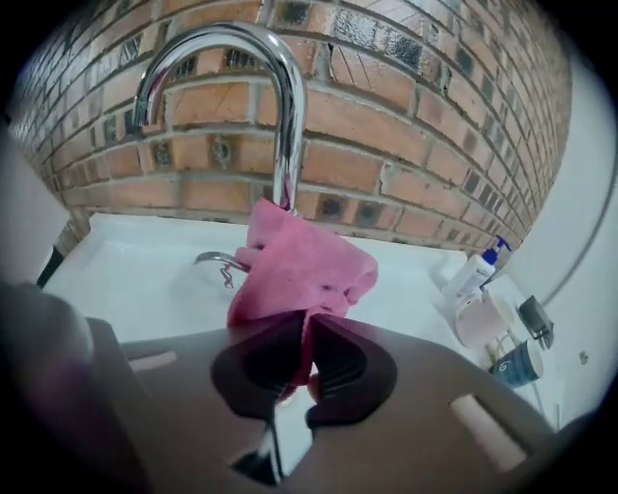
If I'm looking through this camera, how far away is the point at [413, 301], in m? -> I'd estimate 0.221 m.
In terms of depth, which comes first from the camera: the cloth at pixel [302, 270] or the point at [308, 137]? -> The nearer one is the cloth at pixel [302, 270].
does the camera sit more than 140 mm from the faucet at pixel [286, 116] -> no
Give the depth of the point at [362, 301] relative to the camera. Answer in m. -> The camera is 0.203 m from the point at [362, 301].
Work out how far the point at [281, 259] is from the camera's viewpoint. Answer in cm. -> Looks like 9.4 cm.
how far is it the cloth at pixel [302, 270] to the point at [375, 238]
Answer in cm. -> About 21.0 cm, straight-line.
